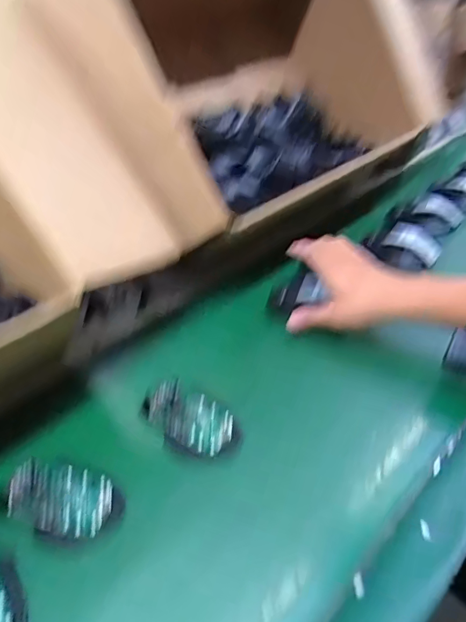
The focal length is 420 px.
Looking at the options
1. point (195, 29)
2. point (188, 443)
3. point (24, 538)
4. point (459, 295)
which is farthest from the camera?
point (195, 29)

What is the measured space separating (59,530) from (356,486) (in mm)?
278

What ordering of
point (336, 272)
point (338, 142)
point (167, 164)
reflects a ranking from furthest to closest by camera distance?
point (338, 142) > point (167, 164) > point (336, 272)

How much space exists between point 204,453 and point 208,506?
0.167ft

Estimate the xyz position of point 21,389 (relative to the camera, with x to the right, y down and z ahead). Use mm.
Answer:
(-256, 101, 502)

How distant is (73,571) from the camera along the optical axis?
0.983 ft

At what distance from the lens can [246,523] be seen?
356 millimetres

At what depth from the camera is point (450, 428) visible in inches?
16.20

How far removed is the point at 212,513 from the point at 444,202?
66.5 centimetres

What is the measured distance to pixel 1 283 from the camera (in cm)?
53.8

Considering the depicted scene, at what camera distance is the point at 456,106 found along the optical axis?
122.2cm

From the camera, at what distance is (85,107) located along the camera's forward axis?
56.4 centimetres

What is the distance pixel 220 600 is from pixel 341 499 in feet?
0.487

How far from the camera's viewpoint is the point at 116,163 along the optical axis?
58.4cm

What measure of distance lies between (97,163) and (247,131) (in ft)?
1.056

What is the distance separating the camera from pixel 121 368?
20.63 inches

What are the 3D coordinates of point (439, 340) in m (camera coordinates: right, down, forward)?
(0.227, 0.038, 0.461)

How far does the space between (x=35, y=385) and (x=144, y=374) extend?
14.1 centimetres

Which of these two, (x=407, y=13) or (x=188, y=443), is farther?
(x=407, y=13)

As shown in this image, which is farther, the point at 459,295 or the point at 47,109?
the point at 47,109

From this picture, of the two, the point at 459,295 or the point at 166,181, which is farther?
the point at 166,181

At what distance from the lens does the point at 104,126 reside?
568 millimetres

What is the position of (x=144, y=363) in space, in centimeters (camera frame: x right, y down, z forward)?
(-10.9, 7.1, 52.0)
